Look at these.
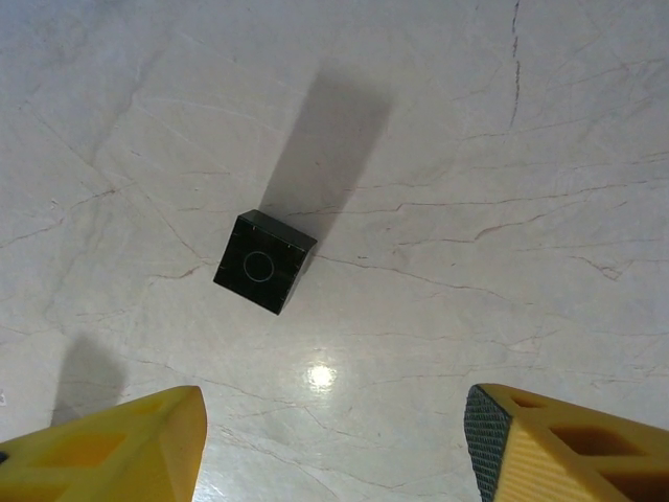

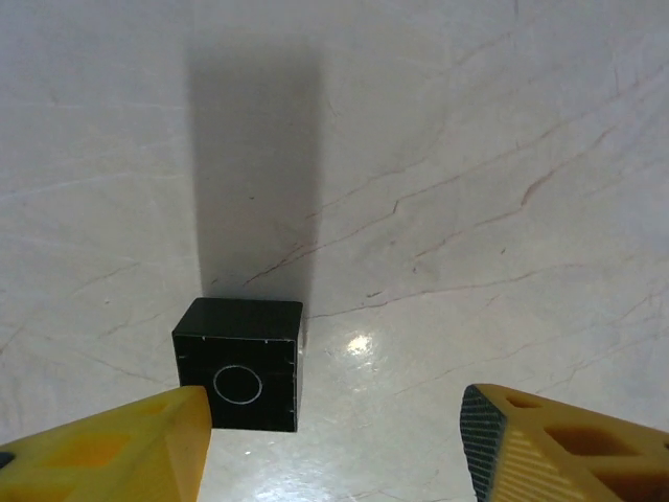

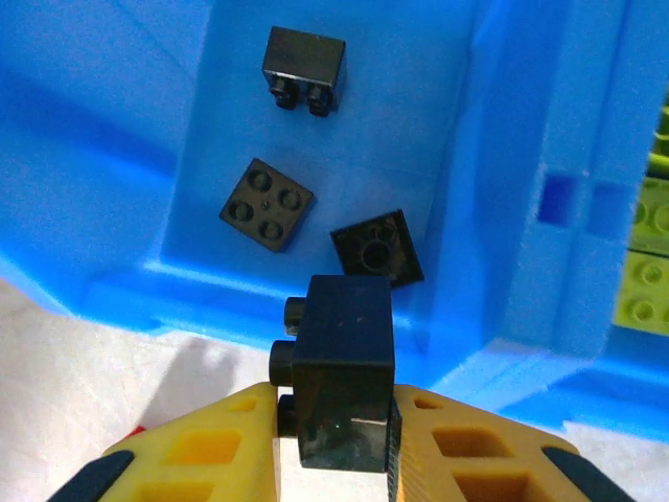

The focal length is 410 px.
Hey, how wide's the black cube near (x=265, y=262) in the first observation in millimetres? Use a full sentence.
From the image, the width of the black cube near (x=265, y=262) in the first observation is estimated at 31 millimetres.
